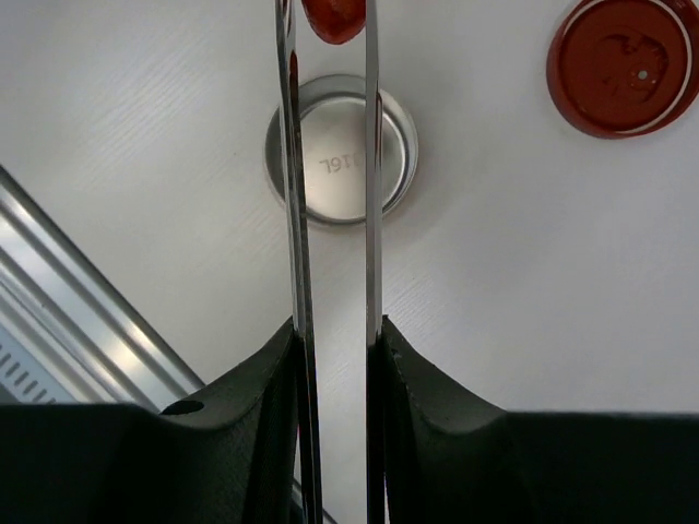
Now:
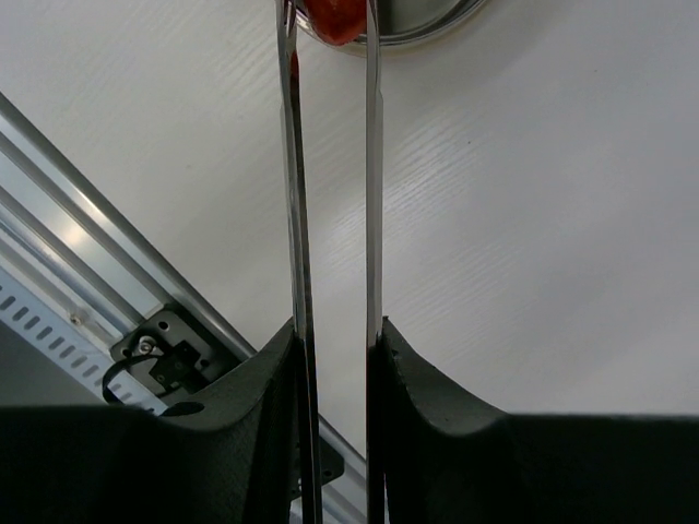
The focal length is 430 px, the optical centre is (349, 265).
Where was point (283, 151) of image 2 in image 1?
[290, 296]
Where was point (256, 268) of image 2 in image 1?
hidden
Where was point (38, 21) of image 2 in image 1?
[136, 231]
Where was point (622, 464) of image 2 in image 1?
on the gripper
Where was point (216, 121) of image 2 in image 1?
[245, 280]
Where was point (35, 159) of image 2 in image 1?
[117, 317]
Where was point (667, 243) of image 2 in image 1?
[568, 334]
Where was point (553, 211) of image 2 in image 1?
[481, 319]
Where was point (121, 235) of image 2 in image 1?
[172, 367]
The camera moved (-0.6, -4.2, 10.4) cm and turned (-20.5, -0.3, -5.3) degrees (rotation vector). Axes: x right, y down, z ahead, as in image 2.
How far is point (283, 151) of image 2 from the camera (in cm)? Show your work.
In image 1: (290, 296)
Lens distortion: small
Corrected for the turn = (290, 296) rotated by (20.5, 0.3, 5.3) degrees = (295, 133)
Parallax in y = 133 - 151 = -18 px
Pixels from centre = 133 - 265 = -132 px
Depth = (focal length · move down - pixels from centre · move ahead) / parallax = (430 · (-4.2) - (-132) · 10.4) / (-18) = (-1806 - (-1372.8)) / (-18) = -433.2 / (-18) = 24.1 cm
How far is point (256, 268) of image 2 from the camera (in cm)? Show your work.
In image 1: hidden, so can't triangulate
Depth ≈ 28.2 cm
